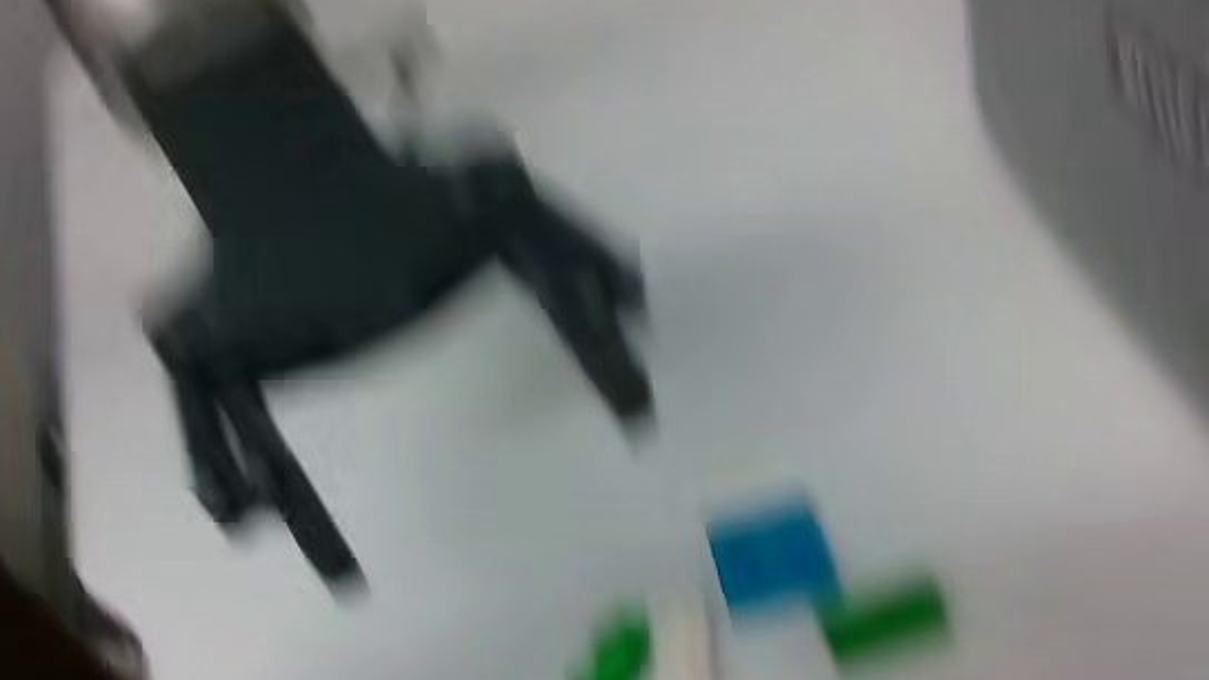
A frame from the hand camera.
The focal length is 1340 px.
Input: What is the longest measurement of the green block seen at (865,625) in cm? Return JSON.
Output: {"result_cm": 3.2}
Input: The green block seen at (865,625) — depth in cm? Return JSON.
Output: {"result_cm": 35.5}
